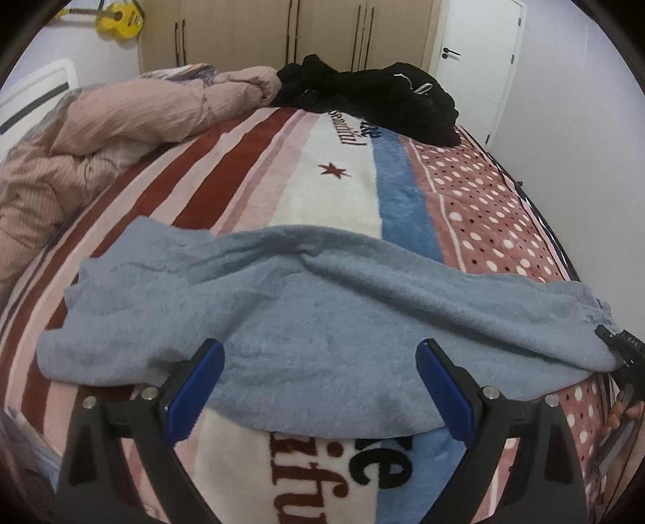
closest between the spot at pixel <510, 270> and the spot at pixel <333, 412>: the spot at pixel <333, 412>
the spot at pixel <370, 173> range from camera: 0.390 metres
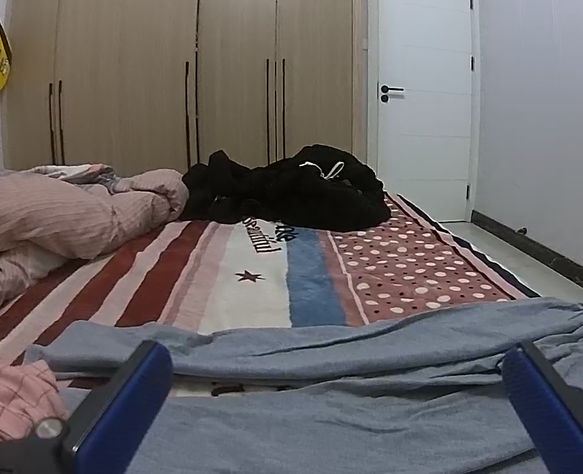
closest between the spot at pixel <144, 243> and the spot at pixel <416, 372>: the spot at pixel <416, 372>
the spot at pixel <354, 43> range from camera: 1.904 metres
